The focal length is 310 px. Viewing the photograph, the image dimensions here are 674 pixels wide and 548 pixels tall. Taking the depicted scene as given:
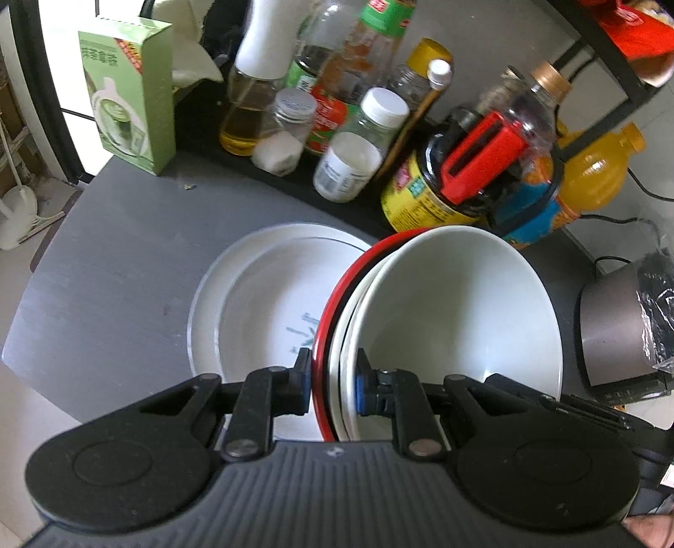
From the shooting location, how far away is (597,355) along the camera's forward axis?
39.2 cm

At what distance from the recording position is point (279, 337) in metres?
0.271

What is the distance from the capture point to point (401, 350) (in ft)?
0.644

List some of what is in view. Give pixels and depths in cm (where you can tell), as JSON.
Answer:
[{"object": "green box", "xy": [130, 92], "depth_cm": 18.0}, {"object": "grey appliance", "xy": [623, 337]}, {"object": "grey table", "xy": [105, 261], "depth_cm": 23.9}]

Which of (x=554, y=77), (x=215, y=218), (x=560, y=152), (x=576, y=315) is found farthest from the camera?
(x=576, y=315)

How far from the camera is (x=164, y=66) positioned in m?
0.179

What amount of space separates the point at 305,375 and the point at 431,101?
0.853 ft

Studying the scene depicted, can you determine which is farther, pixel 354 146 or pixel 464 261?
pixel 354 146

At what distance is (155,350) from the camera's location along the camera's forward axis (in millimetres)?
236

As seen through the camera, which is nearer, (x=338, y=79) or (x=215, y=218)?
(x=338, y=79)

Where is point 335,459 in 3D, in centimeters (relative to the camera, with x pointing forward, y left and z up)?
(5.6, 0.0, -3.6)

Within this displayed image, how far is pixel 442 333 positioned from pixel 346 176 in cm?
17.8

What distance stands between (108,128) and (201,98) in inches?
5.30

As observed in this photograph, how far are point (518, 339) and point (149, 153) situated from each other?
0.350 metres

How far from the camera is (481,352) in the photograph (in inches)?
7.78

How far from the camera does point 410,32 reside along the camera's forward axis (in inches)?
11.35

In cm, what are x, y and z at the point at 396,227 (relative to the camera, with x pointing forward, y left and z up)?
(33.2, -6.7, 5.9)

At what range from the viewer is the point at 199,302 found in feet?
0.758
